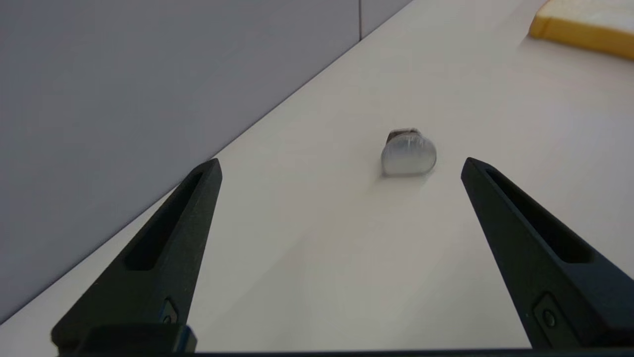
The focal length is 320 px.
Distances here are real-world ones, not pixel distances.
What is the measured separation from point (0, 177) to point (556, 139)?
1.138 ft

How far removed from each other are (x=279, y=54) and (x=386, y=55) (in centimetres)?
11.3

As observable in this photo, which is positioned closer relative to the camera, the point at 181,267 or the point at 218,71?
the point at 181,267

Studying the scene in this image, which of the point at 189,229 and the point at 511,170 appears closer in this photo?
the point at 189,229

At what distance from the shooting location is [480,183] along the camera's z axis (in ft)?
0.355

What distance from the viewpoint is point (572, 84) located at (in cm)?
25.7

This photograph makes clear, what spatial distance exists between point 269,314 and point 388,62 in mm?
249

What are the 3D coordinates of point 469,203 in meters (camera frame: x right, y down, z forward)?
(0.097, 0.014, 0.210)

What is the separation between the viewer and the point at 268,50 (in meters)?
0.257

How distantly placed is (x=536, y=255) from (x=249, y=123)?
24.5cm

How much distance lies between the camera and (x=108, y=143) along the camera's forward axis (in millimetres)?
200

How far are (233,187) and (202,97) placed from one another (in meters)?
0.070

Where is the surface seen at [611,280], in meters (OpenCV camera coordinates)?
(0.062, 0.021, 0.068)

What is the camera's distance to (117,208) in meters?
0.227

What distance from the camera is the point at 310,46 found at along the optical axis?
290 mm

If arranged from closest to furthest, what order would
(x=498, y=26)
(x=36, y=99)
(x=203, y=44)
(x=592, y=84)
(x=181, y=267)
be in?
(x=181, y=267), (x=36, y=99), (x=203, y=44), (x=592, y=84), (x=498, y=26)

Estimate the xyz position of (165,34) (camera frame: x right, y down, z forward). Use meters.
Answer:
(-0.095, -0.090, 0.193)

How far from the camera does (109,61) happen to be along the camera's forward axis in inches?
7.02

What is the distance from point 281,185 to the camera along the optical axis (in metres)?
0.241

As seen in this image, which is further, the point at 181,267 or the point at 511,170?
the point at 511,170

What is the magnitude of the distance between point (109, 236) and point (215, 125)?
11.3 cm

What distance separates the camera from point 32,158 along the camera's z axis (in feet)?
0.571

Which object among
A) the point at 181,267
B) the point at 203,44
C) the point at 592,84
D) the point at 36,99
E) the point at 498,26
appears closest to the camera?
the point at 181,267
